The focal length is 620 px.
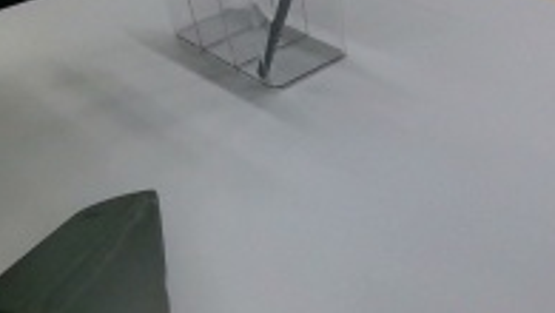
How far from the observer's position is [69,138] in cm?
36.5

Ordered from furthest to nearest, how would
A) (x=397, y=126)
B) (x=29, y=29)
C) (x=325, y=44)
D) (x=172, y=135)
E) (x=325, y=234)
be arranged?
(x=29, y=29) > (x=325, y=44) > (x=172, y=135) > (x=397, y=126) > (x=325, y=234)

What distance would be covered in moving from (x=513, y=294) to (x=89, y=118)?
264mm

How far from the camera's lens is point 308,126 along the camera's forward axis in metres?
0.333

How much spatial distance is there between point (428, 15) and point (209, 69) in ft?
0.496

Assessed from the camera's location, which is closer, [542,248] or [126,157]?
[542,248]

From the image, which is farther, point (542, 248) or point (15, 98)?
point (15, 98)

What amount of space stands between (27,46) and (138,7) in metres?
0.086

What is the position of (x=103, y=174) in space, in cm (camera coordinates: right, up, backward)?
(-8.6, -1.0, -32.9)

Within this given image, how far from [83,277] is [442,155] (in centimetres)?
24.3

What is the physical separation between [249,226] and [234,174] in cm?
3.9

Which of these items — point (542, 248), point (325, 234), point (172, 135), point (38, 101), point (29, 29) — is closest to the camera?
point (542, 248)

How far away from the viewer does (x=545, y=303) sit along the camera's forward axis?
211mm

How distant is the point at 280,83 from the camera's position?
371 millimetres

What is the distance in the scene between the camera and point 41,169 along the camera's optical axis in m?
0.344

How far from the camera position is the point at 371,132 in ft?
1.044

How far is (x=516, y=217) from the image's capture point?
24.9 centimetres

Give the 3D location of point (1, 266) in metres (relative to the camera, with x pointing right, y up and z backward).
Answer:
(-0.119, -0.048, -0.287)

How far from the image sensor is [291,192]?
0.952 ft

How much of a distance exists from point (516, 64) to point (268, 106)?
14.6cm

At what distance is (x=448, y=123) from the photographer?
1.024ft

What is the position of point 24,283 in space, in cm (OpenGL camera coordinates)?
(-2.7, -1.4, -7.1)

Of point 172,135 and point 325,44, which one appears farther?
point 325,44
